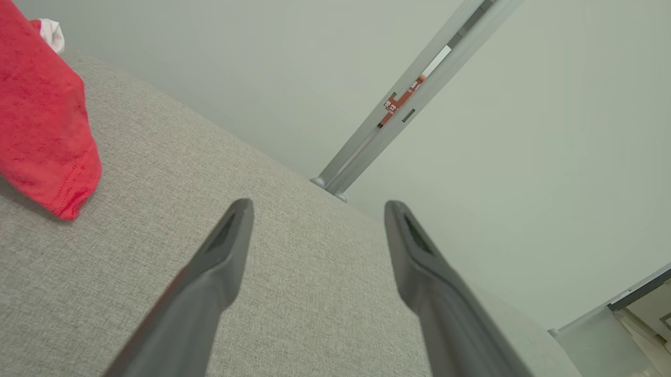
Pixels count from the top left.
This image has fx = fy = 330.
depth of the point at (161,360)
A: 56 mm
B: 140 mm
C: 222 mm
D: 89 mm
A

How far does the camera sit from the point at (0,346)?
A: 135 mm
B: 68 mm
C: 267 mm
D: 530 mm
A

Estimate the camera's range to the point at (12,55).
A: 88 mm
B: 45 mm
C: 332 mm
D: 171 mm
D

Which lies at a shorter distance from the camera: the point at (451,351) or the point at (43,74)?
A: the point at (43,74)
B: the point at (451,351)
B

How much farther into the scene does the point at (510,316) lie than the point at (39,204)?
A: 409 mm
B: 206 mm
A

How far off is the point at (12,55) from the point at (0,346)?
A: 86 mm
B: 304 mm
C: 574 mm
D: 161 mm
D

